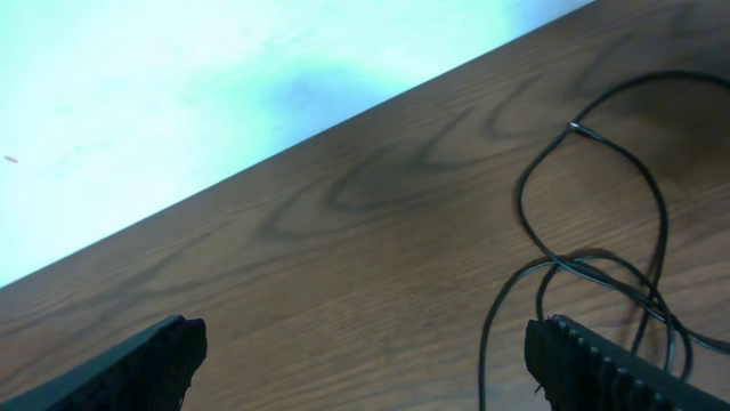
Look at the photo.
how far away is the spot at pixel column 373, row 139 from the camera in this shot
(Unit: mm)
464 millimeters or so.
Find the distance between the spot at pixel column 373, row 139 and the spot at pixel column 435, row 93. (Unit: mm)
Around 98 millimeters.
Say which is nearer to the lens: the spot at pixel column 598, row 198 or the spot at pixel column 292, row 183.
The spot at pixel column 598, row 198.
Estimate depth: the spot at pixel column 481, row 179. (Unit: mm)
Close to 408 millimeters.
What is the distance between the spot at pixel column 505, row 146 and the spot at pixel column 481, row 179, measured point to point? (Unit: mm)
My estimate is 49 millimeters.
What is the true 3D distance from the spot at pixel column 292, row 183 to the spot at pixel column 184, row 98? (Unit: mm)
It's about 155 millimeters.
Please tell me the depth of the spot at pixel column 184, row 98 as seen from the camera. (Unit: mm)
I'd say 375 millimeters.
